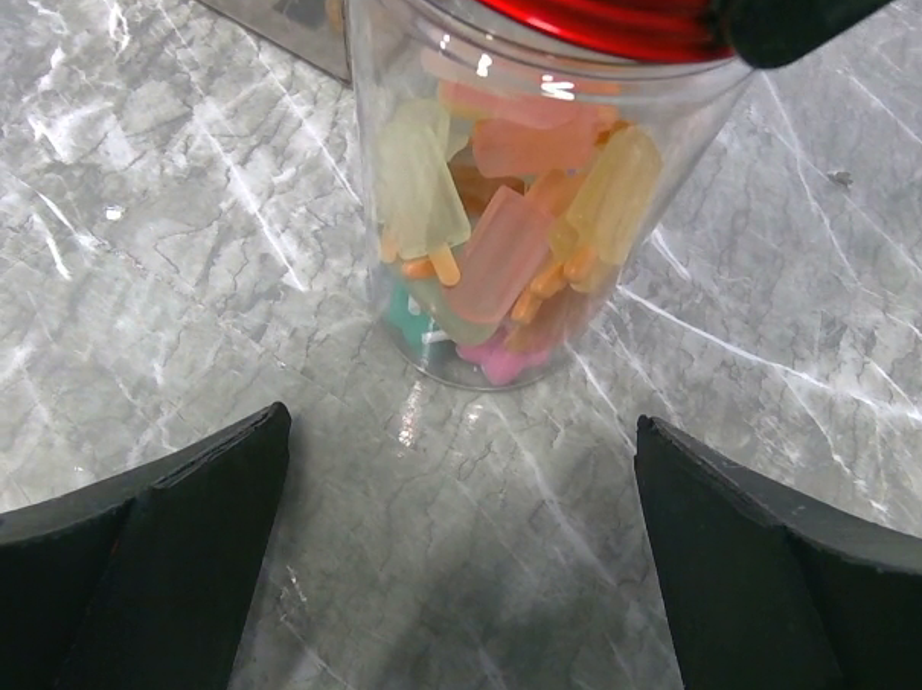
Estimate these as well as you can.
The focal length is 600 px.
Quick one: lateral offset from the jaws to the jar @ (540, 150) (m)? -> 0.014 meters right.
Relative to my fingertips, how far to the side is the red lid @ (637, 23) (m)? -> 0.023 meters right.
